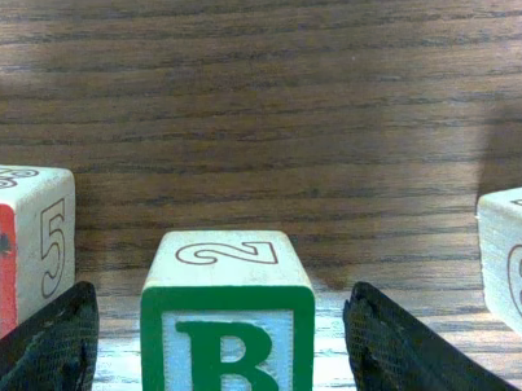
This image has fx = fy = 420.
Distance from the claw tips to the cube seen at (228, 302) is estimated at 27 mm.
